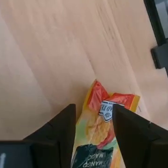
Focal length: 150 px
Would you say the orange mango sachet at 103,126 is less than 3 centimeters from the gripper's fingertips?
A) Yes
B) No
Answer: A) Yes
